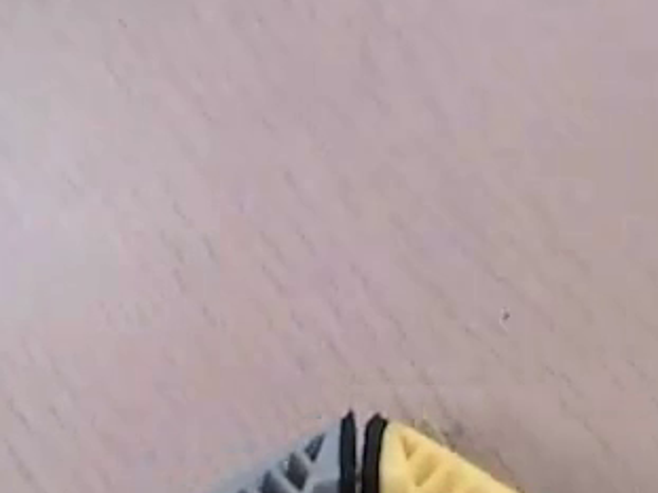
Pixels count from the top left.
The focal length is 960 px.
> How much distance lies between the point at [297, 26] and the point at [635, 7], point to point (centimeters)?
Roughly 5.0 cm.
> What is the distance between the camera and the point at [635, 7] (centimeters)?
Roughly 14.0 cm.
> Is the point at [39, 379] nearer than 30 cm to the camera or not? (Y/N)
Y.
